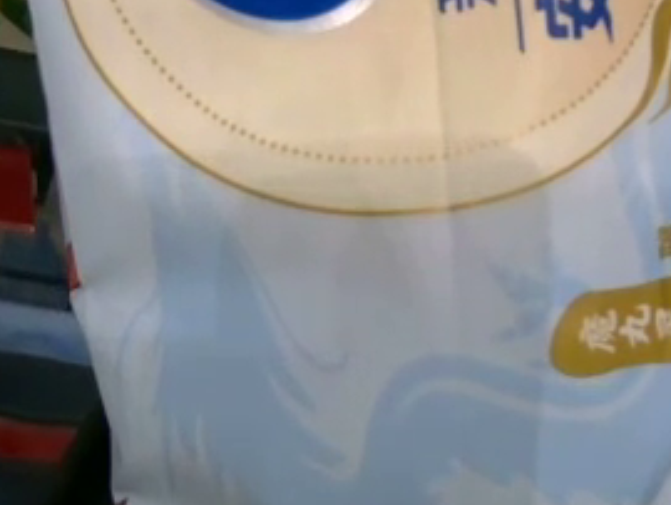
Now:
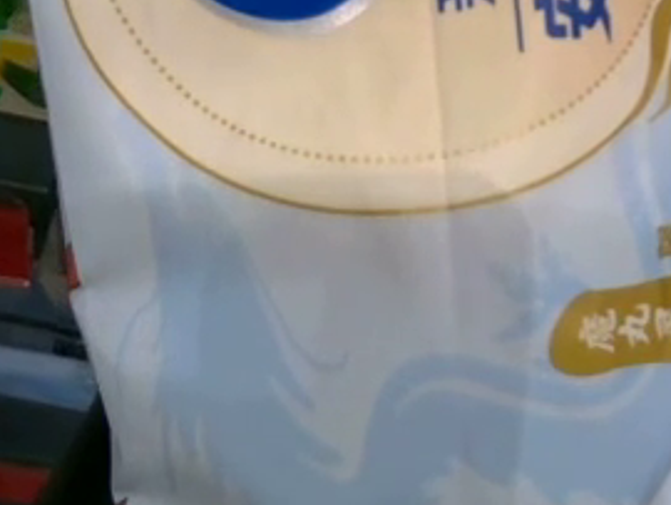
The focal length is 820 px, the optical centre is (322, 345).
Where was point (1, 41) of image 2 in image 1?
out of view
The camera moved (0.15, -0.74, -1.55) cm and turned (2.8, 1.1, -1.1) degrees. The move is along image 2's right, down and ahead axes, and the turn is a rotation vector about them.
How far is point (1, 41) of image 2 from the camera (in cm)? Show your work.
Match in image 1: out of view, so can't triangulate
Estimated depth ~ 31.9 cm
